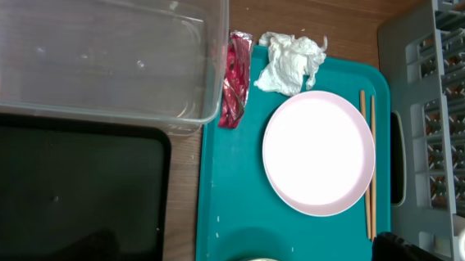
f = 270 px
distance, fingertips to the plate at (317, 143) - 34.4 centimeters
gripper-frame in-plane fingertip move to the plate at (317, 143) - right 11.1 centimeters, down 10.5 centimeters
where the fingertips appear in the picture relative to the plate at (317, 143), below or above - below
